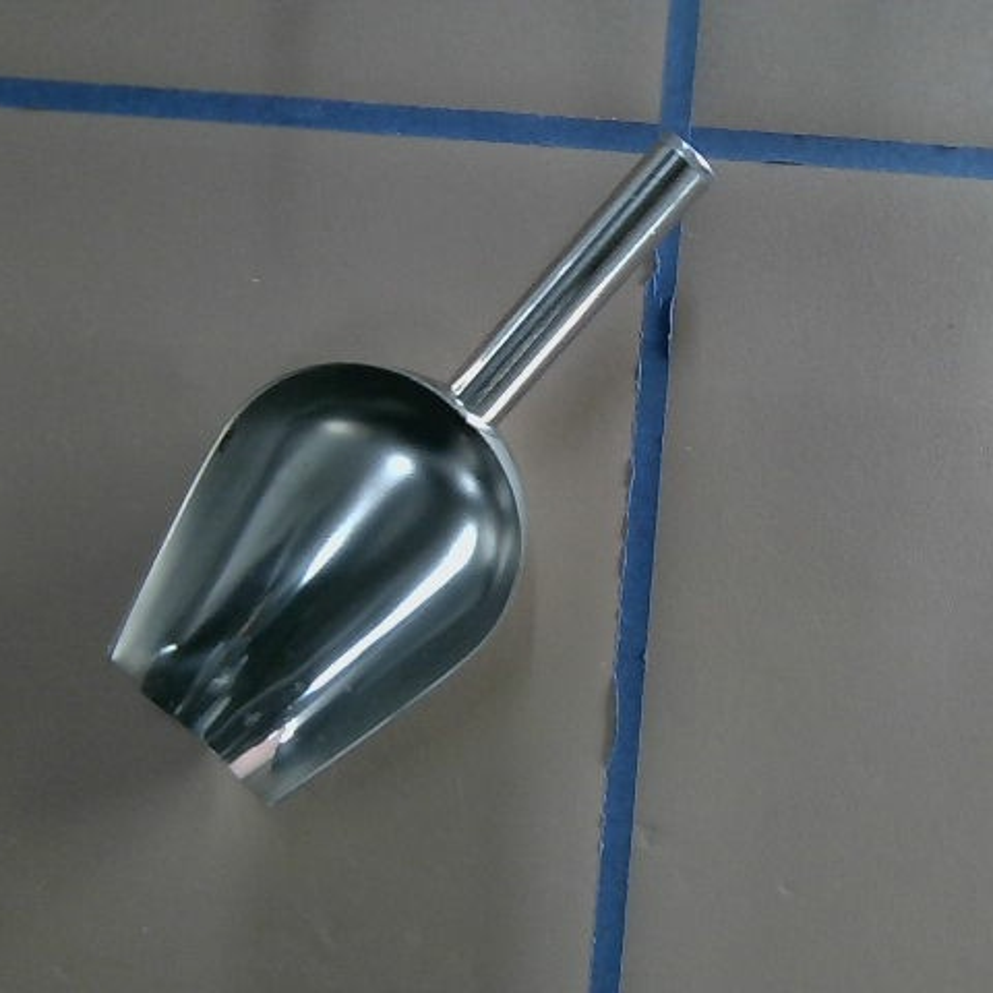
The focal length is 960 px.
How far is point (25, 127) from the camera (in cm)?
31.6
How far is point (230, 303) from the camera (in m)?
0.317
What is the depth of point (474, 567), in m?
0.287
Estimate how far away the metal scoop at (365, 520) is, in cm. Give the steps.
Actual size ≈ 23.2 cm
Endpoints: (172, 714), (710, 176)
Apparent size = √((710 − 172)² + (714 − 176)²) = 761 px
Distance from the camera = focal length × actual size ÷ apparent size = 960 × 23.2 ÷ 761 = 29.3 cm
